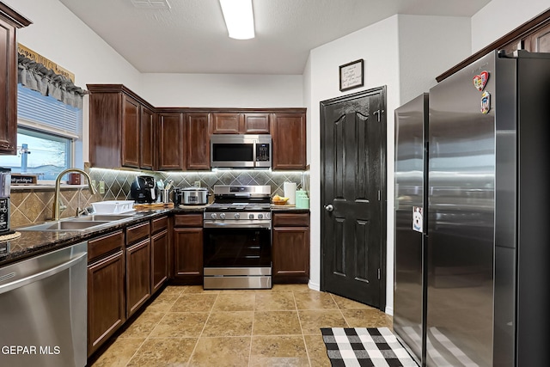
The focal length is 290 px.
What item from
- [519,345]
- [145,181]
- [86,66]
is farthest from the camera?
[145,181]

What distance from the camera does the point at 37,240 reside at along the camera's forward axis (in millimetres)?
1550

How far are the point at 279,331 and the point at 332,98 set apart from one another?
2390 mm

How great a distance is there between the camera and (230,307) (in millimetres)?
2848

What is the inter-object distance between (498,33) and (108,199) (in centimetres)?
403

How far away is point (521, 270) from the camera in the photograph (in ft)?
3.95

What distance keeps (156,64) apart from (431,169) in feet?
11.8

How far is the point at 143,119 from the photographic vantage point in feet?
11.3

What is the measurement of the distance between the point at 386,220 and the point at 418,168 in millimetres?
1015

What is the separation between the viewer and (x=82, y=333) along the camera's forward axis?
1.75m

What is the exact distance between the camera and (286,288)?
3350 millimetres

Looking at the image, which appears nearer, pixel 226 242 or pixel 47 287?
pixel 47 287

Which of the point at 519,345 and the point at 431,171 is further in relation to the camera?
the point at 431,171

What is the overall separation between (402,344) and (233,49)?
11.0 ft

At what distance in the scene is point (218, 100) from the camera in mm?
4125

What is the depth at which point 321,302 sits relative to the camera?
9.64 feet

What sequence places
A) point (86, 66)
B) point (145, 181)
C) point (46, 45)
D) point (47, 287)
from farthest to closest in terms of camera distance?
point (145, 181) → point (86, 66) → point (46, 45) → point (47, 287)

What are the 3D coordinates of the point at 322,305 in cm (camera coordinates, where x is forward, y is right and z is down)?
(287, 48, 123)

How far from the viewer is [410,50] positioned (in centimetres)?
266

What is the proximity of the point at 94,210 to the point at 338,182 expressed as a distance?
2.48m

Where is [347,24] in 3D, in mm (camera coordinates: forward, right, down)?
(2824, 719, -1575)

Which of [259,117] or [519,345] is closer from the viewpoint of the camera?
[519,345]

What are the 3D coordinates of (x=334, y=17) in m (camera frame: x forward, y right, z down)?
(2.71, 0.57, -1.57)
